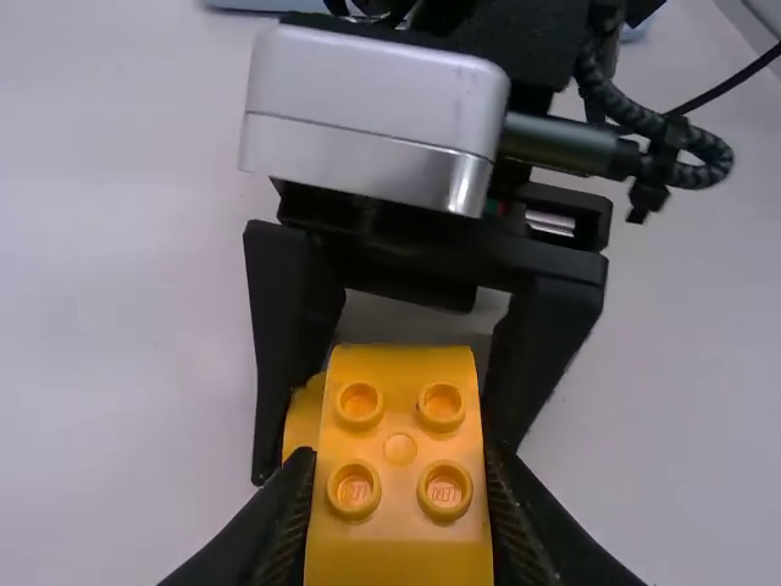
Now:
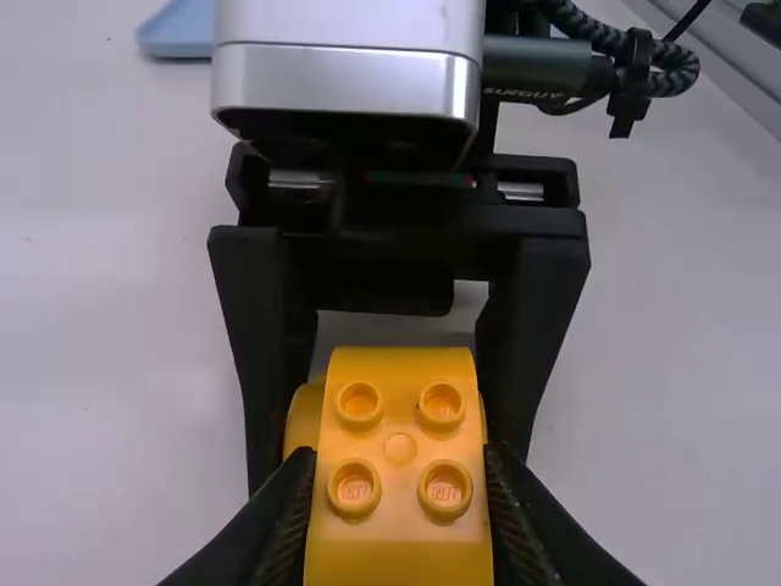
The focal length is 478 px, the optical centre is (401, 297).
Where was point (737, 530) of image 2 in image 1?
[740, 514]
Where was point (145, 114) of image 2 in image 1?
[207, 70]
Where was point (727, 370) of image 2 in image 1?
[751, 369]
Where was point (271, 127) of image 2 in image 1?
moved
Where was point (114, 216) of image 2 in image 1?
[179, 171]
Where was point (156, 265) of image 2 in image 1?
[219, 222]
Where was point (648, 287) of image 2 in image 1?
[683, 283]
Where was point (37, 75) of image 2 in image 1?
[103, 22]
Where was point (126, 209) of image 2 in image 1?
[190, 165]
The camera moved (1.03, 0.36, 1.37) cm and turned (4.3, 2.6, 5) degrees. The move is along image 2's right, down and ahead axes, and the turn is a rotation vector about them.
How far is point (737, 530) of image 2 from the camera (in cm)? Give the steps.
Same point in image 1: (740, 514)
Lens distortion: small
Without the rotation = (740, 514) rotated by (-4.3, -2.6, -5) degrees = (738, 521)
Disparity in y = 521 - 530 = -9 px, too small to triangulate
Depth ≈ 14.3 cm
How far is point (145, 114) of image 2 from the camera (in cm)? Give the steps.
Same point in image 1: (207, 70)
Lens distortion: small
Without the rotation = (207, 70) rotated by (-4.3, -2.6, -5) degrees = (170, 127)
Disparity in x = 170 - 145 = 25 px
Pixels from centre = 170 - 401 = -231 px
Depth = (focal length * move right - pixels from centre * move ahead) / disparity = (478 * 1.03 - (-231) * 1.37) / 25 = (492.34 - (-316.47)) / 25 = 808.81 / 25 = 32.4 cm
